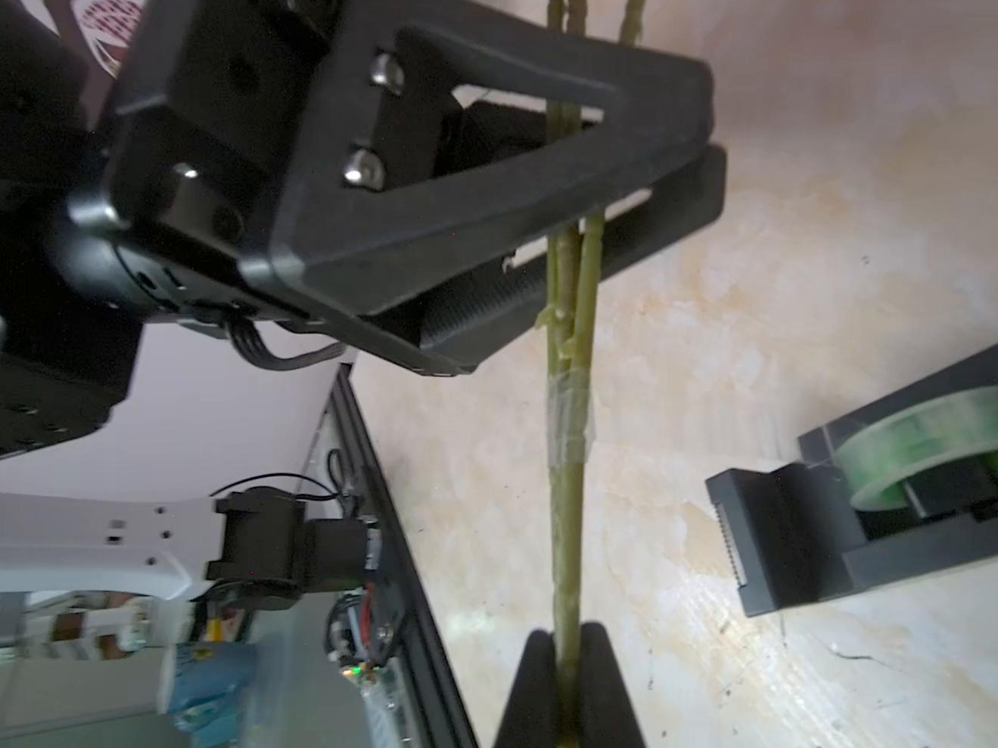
How much should the claw move across and up or down to aim at the tape roll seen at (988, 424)? Answer in cm. 9.8 centimeters to the right / 2.4 centimeters up
If the hand keeps moving straight where it points, how far until the fingertips are level with the tape roll? Answer in cm. 3.9 centimeters
